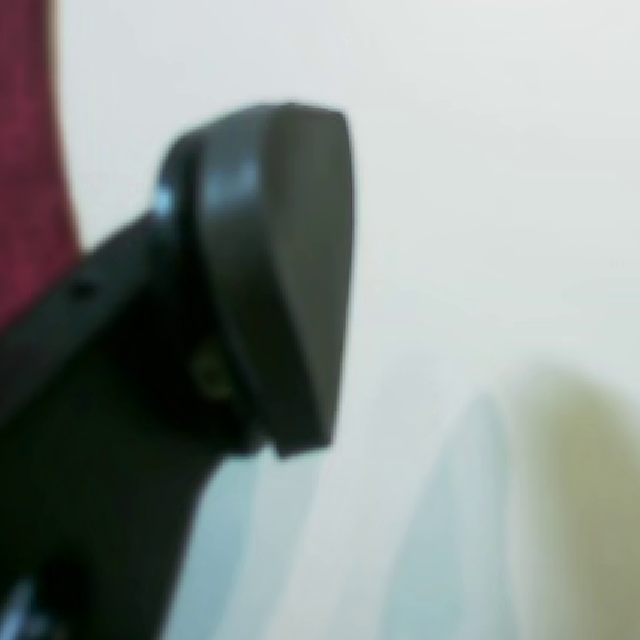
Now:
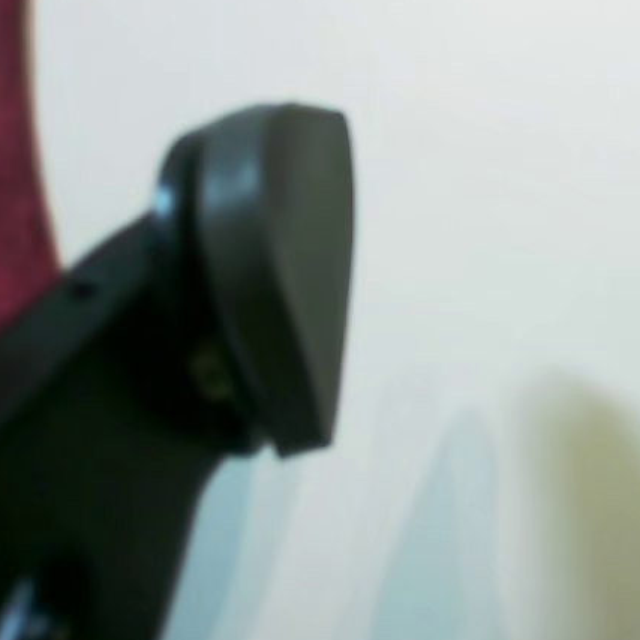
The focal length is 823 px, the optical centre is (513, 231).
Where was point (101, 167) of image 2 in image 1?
[123, 160]
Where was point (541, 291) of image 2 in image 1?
[564, 291]
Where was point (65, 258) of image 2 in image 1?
[89, 255]
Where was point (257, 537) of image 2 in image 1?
[280, 535]
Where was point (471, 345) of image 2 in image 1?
[494, 344]
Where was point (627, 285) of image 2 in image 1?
out of view
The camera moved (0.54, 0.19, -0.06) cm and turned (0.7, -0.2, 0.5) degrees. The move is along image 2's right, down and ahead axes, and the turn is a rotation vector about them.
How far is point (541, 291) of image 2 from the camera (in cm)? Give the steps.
Match in image 1: (564, 291)
Lens distortion: small
Without the rotation = (564, 291) rotated by (-0.7, 0.2, -0.5) degrees = (568, 301)
Shift in x = 568 - 541 = 27 px
Pixels from centre = 568 - 513 = 55 px
Depth = (focal length * move right - pixels from centre * move ahead) / shift = (823 * 0.54 - 55 * (-0.06)) / 27 = (444.42 - (-3.3)) / 27 = 447.72 / 27 = 16.6 cm
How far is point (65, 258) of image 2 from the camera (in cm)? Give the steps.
Match in image 1: (89, 255)
Lens distortion: small
Without the rotation = (89, 255) rotated by (-0.7, 0.2, -0.5) degrees = (93, 269)
Shift in x = 93 - 65 = 28 px
Pixels from centre = 93 - 513 = -420 px
Depth = (focal length * move right - pixels from centre * move ahead) / shift = (823 * 0.54 - (-420) * (-0.06)) / 28 = (444.42 - 25.2) / 28 = 419.22 / 28 = 15.0 cm
